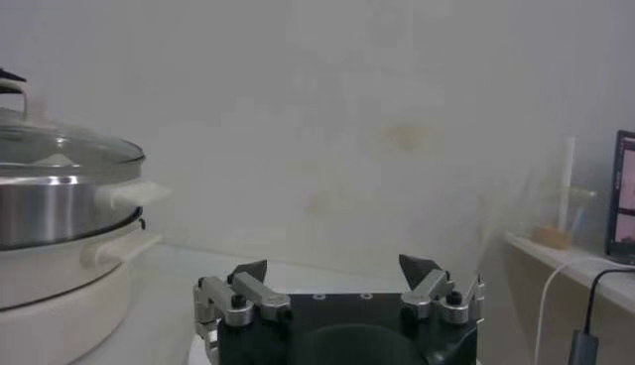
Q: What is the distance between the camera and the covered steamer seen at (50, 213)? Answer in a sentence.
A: That's 28.6 centimeters.
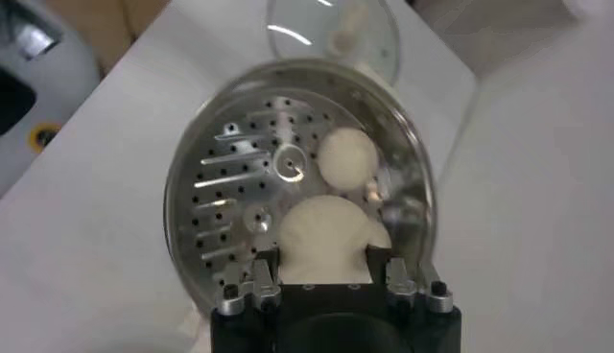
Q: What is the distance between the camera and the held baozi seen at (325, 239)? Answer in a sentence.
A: That's 23.0 centimeters.
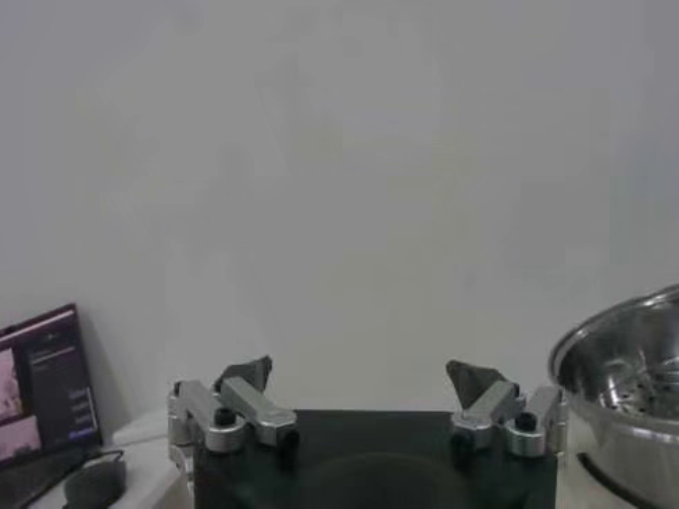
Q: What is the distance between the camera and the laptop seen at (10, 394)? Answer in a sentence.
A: That's 82.1 centimeters.
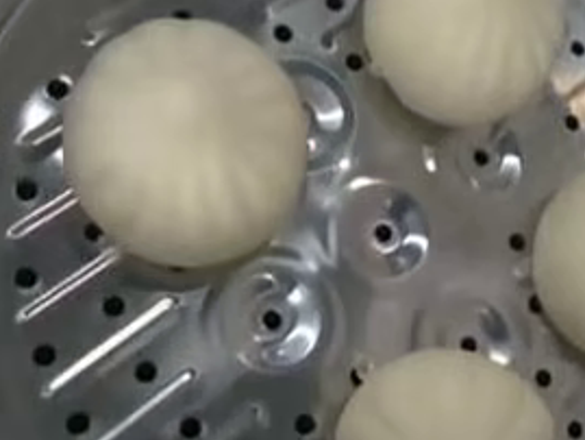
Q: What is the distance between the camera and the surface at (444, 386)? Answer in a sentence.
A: That's 22.1 centimeters.
